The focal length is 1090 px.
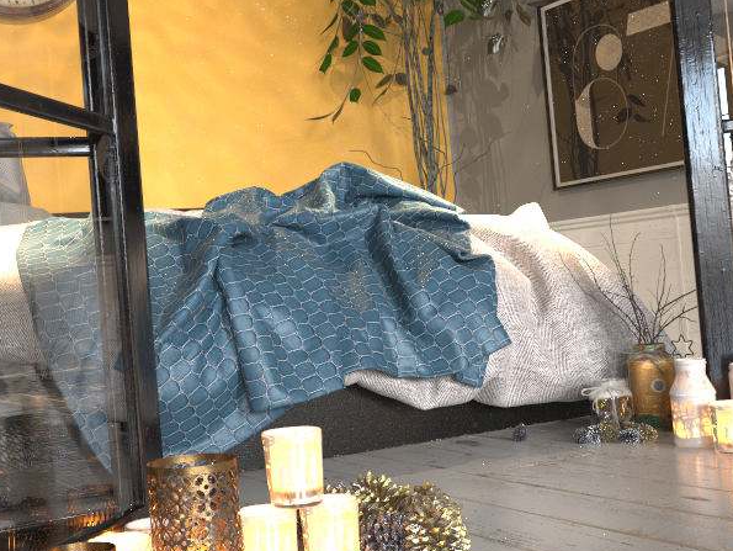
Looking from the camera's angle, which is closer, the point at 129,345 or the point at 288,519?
the point at 288,519

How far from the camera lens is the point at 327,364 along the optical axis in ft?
7.48

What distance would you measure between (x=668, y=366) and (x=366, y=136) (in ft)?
9.22

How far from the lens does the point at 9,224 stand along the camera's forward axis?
4.37 feet

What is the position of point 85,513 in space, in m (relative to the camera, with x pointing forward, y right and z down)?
(1.47, -0.38, 0.33)

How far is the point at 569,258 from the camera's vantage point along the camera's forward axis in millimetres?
2815

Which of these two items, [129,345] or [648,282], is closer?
[129,345]

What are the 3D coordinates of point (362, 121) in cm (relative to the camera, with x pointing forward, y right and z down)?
(513, -2, -72)

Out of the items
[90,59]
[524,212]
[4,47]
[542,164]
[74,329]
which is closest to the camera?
[4,47]

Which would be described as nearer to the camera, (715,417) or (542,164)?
(715,417)

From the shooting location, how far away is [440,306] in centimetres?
248

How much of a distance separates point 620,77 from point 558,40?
40 cm

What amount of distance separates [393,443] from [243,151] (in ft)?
8.19

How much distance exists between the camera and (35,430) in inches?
53.4

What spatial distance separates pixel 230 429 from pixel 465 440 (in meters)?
0.63

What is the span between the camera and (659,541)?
155 centimetres

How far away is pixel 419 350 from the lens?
8.11 ft

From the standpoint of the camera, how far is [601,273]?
9.63 feet

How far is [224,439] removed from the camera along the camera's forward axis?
2.25m

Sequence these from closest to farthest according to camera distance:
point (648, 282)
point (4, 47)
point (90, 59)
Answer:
point (4, 47)
point (90, 59)
point (648, 282)

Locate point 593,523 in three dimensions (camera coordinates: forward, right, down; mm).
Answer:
(1681, 337, 371)

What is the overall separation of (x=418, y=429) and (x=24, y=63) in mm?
1467

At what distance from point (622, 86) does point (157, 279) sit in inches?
106
